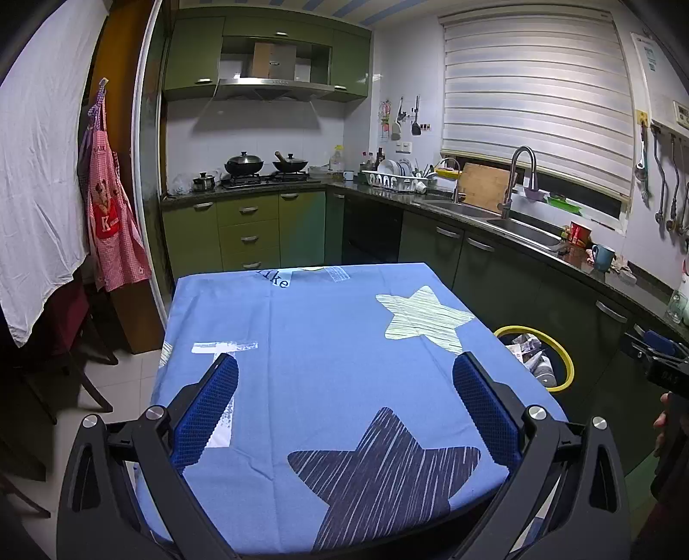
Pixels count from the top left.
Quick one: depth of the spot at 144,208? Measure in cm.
Around 105 centimetres.
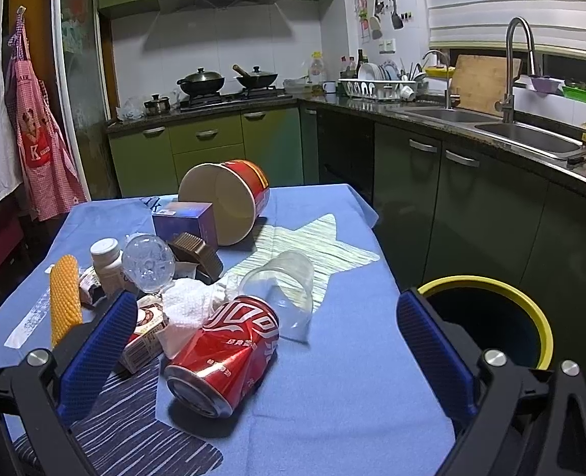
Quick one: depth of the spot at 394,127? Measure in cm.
Around 113 centimetres.
